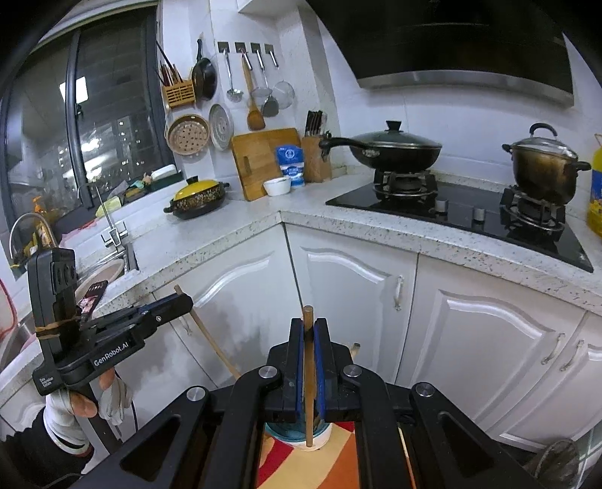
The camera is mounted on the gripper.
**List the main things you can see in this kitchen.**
There are pots and pans, a stove, a range hood, a cutting board, a knife block, hanging utensils, a white bowl, a sink with a tap, white cabinets and a hand-held gripper.

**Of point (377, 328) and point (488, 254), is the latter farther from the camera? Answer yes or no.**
No.

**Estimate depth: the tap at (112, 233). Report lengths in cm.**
Roughly 69.8 centimetres.

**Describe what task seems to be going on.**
Someone seems to be using hand-held grippers to handle a wooden stick over a container in a kitchen, though the exact goal isn't clear.

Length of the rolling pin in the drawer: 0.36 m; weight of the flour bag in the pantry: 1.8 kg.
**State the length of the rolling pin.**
0.36 m

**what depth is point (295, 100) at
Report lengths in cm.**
Roughly 93.5 centimetres.

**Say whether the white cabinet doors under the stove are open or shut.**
The white cabinet doors under the stove are shut.

